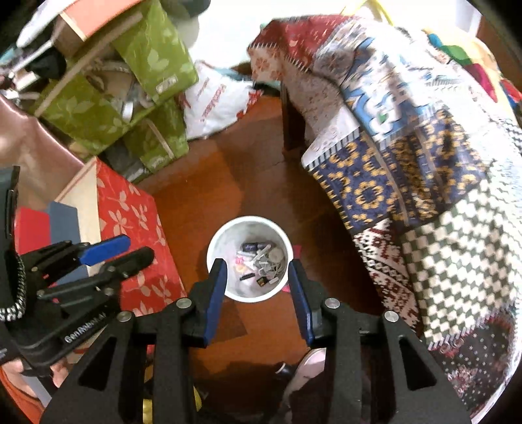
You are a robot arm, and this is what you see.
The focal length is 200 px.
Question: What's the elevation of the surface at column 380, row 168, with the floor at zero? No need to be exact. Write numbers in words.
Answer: Thirty-nine centimetres.

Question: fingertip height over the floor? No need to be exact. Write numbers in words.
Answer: Forty-eight centimetres.

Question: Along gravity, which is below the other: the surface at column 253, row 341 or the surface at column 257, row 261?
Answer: The surface at column 253, row 341.

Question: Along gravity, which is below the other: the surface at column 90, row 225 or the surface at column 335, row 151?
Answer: The surface at column 90, row 225.

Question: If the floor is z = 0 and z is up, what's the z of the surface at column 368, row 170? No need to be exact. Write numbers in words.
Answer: Thirty-eight centimetres.

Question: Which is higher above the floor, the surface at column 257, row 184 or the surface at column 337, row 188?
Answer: The surface at column 337, row 188.

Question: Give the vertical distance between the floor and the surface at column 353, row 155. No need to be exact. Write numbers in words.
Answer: Thirty-nine centimetres.

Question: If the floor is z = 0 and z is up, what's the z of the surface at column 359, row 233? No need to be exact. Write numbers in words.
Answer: Thirty-two centimetres.

